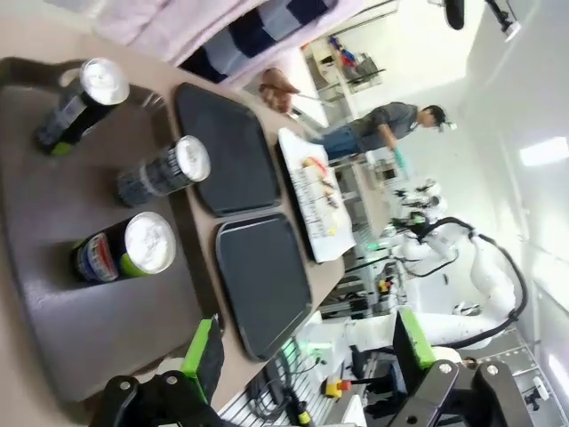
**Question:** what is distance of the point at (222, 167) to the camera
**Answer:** 597 mm

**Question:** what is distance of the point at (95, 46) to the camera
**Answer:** 347 mm

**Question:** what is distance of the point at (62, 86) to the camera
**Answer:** 294 mm

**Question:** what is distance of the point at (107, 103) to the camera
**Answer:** 233 mm

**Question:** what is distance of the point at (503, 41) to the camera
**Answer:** 2936 mm

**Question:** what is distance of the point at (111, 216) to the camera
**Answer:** 344 mm

